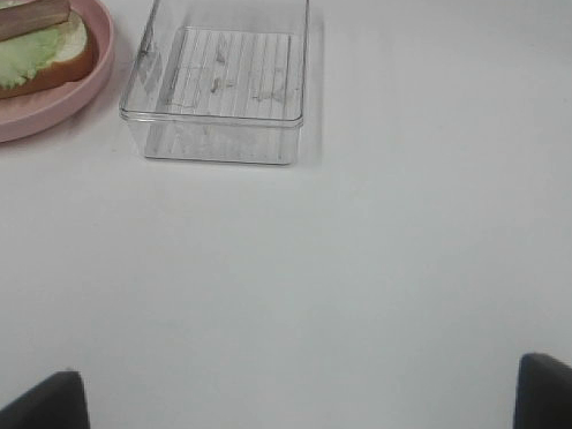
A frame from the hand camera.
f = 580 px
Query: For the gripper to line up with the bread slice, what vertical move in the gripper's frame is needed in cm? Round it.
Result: up 5 centimetres
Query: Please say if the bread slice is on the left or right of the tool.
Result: left
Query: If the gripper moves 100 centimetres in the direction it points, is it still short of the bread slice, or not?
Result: no
